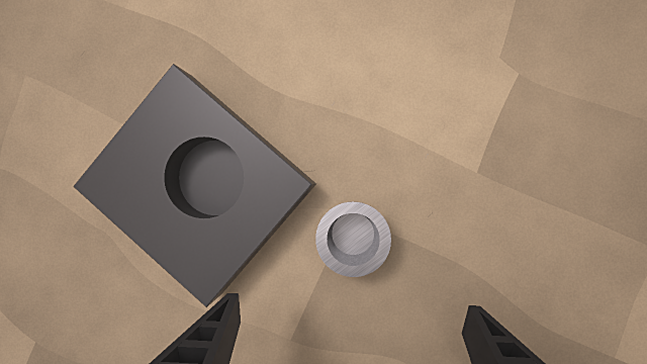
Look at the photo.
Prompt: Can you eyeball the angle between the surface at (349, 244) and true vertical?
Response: about 90°

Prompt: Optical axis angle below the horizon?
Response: about 86°

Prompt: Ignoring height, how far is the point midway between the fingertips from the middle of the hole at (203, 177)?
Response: about 78 mm

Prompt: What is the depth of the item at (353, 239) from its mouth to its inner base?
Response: about 16 mm

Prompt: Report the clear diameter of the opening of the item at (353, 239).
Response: about 21 mm

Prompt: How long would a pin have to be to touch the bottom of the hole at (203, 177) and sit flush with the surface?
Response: about 14 mm

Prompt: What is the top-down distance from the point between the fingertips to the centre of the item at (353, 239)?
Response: about 22 mm

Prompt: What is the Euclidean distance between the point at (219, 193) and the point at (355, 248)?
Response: about 66 mm

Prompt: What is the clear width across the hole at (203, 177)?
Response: about 34 mm

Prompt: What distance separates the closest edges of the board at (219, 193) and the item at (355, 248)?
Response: about 12 mm

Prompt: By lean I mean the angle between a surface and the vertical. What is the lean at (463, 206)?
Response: about 90°

